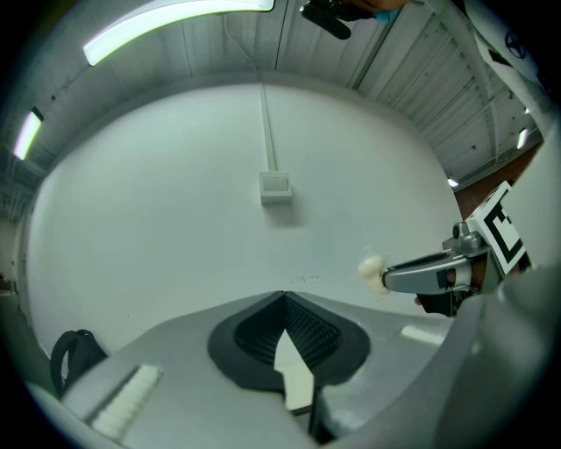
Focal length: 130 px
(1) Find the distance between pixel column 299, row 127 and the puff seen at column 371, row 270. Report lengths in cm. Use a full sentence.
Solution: The 3D distance between pixel column 299, row 127 and the puff seen at column 371, row 270 comes to 59.1 centimeters.
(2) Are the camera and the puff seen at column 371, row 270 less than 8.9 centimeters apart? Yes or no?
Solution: No.
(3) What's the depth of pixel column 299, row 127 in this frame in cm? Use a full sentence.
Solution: The camera is separated from pixel column 299, row 127 by 49.1 centimeters.
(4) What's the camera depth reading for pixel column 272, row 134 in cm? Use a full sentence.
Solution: Along the camera's viewing axis, pixel column 272, row 134 is 45.2 centimeters out.
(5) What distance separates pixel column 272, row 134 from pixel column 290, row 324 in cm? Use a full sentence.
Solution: The segment joining pixel column 272, row 134 and pixel column 290, row 324 has a length of 56.6 centimeters.
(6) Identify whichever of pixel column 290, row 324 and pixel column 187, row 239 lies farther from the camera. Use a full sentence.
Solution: Between pixel column 290, row 324 and pixel column 187, row 239, the more distant from the lens is pixel column 187, row 239.
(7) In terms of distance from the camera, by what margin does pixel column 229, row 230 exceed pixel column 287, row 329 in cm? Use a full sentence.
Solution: Seen from the camera, pixel column 229, row 230 lies further off than pixel column 287, row 329 by about 24.1 centimeters.
